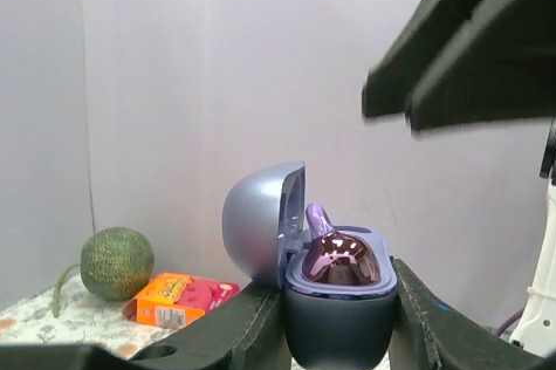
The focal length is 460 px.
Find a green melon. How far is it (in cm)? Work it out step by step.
Location: (116, 260)
Edges: (92, 236), (107, 300)
Apparent span = √((107 − 92)² + (300 − 236)²) = 66 px
Actual span ≈ 10.7 cm
Distance = focal length × actual span ÷ apparent span = 460 × 10.7 ÷ 66 = 74.6 cm
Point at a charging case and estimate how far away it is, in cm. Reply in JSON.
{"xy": [337, 324], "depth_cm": 10.0}
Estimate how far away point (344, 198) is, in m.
0.79
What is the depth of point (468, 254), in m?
0.77
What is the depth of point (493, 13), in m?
0.15
